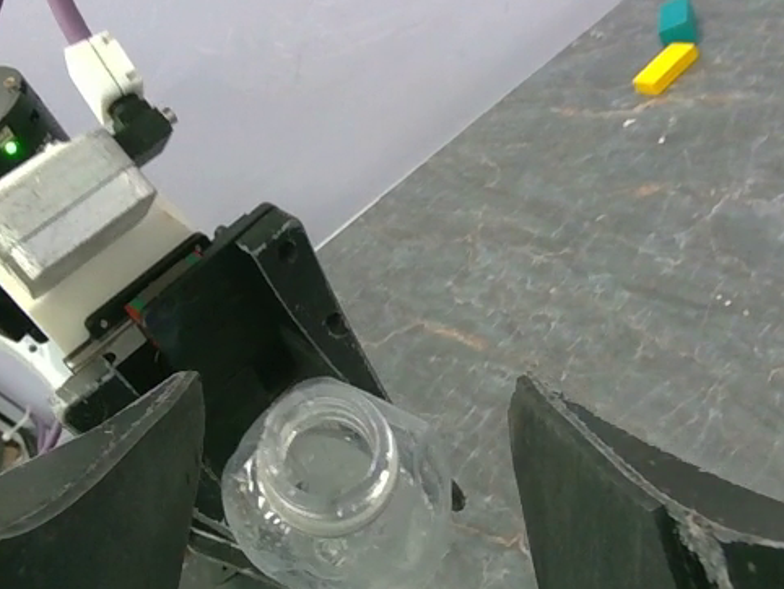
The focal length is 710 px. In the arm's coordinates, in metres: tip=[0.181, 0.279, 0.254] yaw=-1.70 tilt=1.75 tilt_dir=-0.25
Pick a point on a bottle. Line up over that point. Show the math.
Bottle: pixel (335, 477)
Spot straight below the gripper: (402, 433)
Offset right in the image ≈ -0.016 m
Offset up in the image ≈ -0.008 m
Image right, in the arm's axes = (cos(yaw), sin(yaw)) = (cos(-1.70), sin(-1.70)) = (-0.129, -0.992)
Image up, in the arm's axes = (-sin(yaw), cos(yaw)) = (0.992, -0.129)
Move = offset right · image right + offset up · image up = -0.016 · (-0.129, -0.992) + (-0.008) · (0.992, -0.129) = (-0.006, 0.017) m
Target = tip + move = (0.181, 0.279) + (-0.006, 0.017) = (0.175, 0.296) m
Distance to move = √((-0.006)² + 0.017²) = 0.018 m
Lined up before moving (within 0.02 m)? 0.018 < 0.02, so yes
